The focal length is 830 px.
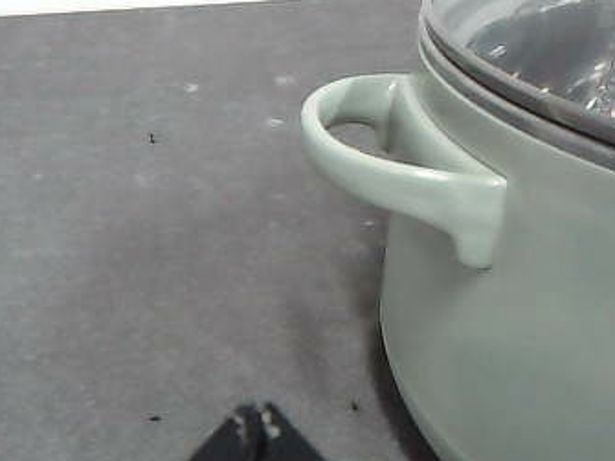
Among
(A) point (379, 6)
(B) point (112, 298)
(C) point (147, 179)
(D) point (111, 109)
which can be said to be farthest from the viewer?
(A) point (379, 6)

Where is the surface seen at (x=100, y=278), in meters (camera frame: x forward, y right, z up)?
(0.375, -0.095, -0.022)

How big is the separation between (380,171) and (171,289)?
18.9 centimetres

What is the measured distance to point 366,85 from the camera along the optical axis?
0.817ft

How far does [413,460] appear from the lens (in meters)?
0.283

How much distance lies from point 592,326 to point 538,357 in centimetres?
1.8

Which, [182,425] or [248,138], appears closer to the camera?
[182,425]

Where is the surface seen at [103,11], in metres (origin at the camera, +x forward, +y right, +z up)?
(0.734, -0.180, 0.192)

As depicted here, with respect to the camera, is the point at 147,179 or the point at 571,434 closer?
the point at 571,434

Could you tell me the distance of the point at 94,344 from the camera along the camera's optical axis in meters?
0.334

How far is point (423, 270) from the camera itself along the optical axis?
0.236 metres

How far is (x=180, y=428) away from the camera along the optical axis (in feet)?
0.960

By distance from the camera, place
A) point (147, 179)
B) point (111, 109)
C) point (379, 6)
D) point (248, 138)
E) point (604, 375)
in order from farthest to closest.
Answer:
point (379, 6)
point (111, 109)
point (248, 138)
point (147, 179)
point (604, 375)

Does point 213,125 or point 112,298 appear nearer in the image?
point 112,298

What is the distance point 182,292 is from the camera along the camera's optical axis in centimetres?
36.5

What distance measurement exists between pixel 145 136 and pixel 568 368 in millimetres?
361

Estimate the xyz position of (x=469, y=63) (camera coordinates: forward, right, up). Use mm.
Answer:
(212, 40, 41)

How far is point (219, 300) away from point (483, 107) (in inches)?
7.35

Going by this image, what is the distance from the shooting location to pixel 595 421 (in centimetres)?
19.6

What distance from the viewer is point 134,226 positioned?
1.361ft

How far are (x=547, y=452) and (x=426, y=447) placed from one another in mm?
83

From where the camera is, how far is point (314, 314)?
35.1 centimetres

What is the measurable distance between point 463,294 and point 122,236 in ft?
0.755
